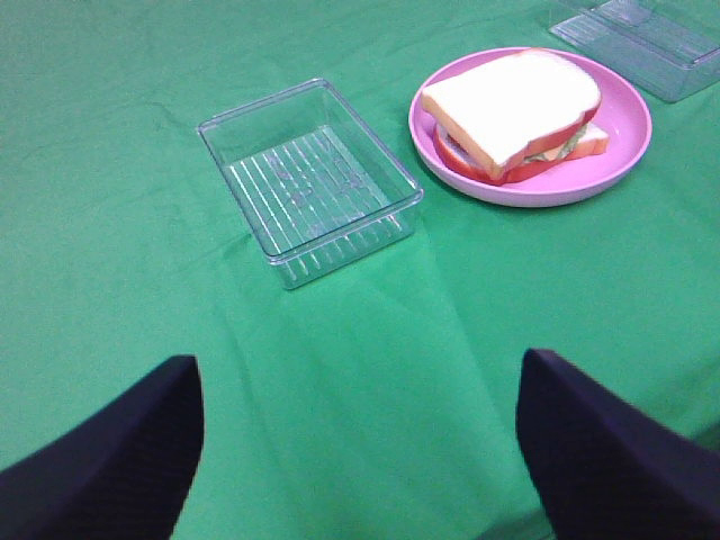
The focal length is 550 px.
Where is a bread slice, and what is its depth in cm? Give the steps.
Location: (513, 107)
Endpoints: (454, 138), (577, 66)
Size in pixels = sqrt((577 - 454)^2 + (138 - 66)^2) = 143 px
Physical size ≈ 13.5 cm
Depth = focal length * physical size / size in pixels = 550 * 13.5 / 143 = 51.9 cm
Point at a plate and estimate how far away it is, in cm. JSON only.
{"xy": [576, 180], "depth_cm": 48.4}
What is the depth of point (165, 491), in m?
0.100
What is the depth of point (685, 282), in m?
0.415
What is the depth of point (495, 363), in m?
0.386
